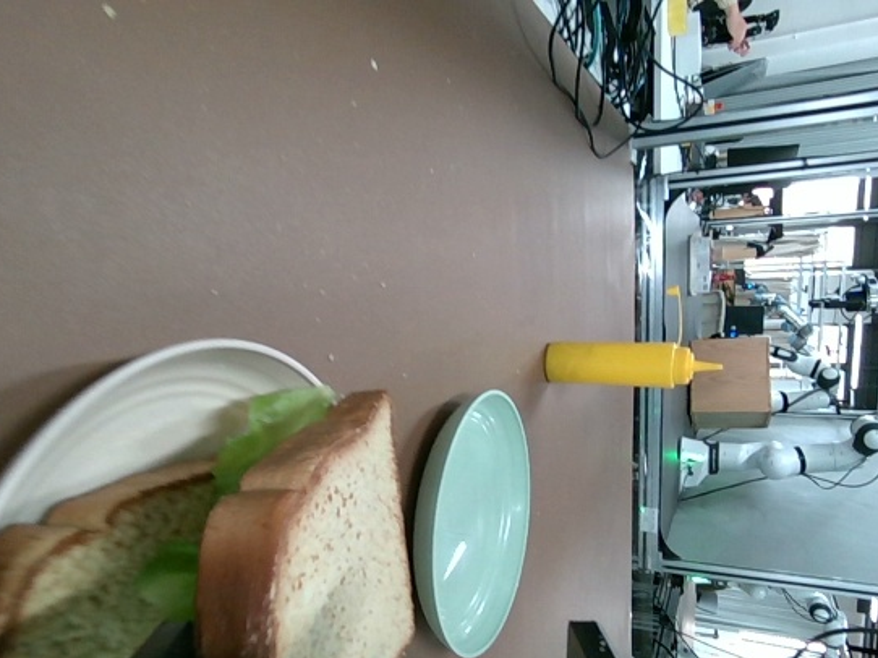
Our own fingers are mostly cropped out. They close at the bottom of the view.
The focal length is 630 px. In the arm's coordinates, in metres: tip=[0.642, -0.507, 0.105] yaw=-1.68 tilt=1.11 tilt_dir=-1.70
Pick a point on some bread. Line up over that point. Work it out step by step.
Bread: at (305, 624)
Spot straight below the gripper: (315, 617)
Gap right in the picture ≈ -0.006 m
Gap up in the picture ≈ 0.001 m
Picture right, in the arm's axes = (cos(yaw), sin(yaw)) = (cos(-1.68), sin(-1.68)) = (-0.109, -0.994)
Picture up, in the arm's axes = (-sin(yaw), cos(yaw)) = (0.994, -0.109)
Move = gap right × picture right + gap up × picture up = -0.006 × (-0.109, -0.994) + 0.001 × (0.994, -0.109) = (0.002, 0.006) m
New position = tip + move = (0.642, -0.507) + (0.002, 0.006) = (0.644, -0.501) m
Distance to move = √(0.002² + 0.006²) = 0.006 m
Lined up already (within 0.02 m)? 0.006 < 0.02, so yes
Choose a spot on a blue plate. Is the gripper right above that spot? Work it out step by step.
Blue plate: at (473, 495)
Spot straight below the gripper: (315, 617)
Gap right in the picture ≈ 0.328 m
Gap up in the picture ≈ -0.054 m (measured parallel to the ground, though from here the point appears above the landing spot)
Picture right, in the arm's axes = (cos(yaw), sin(yaw)) = (cos(-1.68), sin(-1.68)) = (-0.109, -0.994)
Picture up, in the arm's axes = (-sin(yaw), cos(yaw)) = (0.994, -0.109)
Move = gap right × picture right + gap up × picture up = 0.328 × (-0.109, -0.994) + (-0.054) × (0.994, -0.109) = (-0.089, -0.320) m
New position = tip + move = (0.642, -0.507) + (-0.089, -0.320) = (0.553, -0.827) m
Distance to move = √((-0.089)² + (-0.320)²) = 0.332 m
Lined up (within 0.02 m)? 0.332 ≥ 0.02, so no
